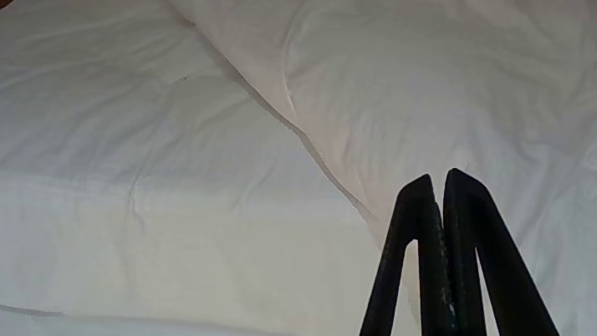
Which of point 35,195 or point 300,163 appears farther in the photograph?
point 35,195

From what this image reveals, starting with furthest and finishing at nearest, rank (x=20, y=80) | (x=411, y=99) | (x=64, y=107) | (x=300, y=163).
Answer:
1. (x=20, y=80)
2. (x=64, y=107)
3. (x=300, y=163)
4. (x=411, y=99)

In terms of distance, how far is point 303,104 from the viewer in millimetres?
465

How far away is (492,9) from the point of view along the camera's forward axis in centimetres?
55.7

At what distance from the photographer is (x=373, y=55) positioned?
1.508ft

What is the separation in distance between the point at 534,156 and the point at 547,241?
0.07 meters

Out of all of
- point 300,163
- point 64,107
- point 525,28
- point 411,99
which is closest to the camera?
point 411,99

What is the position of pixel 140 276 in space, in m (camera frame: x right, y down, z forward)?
(-0.160, 0.113, 0.595)

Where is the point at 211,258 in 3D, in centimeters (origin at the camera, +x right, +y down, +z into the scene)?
(-8.2, 8.9, 55.0)

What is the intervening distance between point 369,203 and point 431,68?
0.12 m

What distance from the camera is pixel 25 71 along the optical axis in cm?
68.0

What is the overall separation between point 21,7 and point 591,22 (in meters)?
0.75

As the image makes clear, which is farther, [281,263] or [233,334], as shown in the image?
[233,334]

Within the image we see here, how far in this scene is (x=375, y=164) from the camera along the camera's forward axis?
0.42 m

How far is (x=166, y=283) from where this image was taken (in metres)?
0.59

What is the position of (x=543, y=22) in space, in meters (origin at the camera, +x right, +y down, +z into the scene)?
(0.257, -0.153, 0.554)

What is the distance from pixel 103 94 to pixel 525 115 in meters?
0.43

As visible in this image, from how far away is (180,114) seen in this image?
0.58 metres

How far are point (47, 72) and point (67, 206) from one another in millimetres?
188

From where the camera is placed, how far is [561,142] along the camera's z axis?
40.7cm

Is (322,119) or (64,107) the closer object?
(322,119)

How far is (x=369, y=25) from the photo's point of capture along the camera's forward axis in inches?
19.34
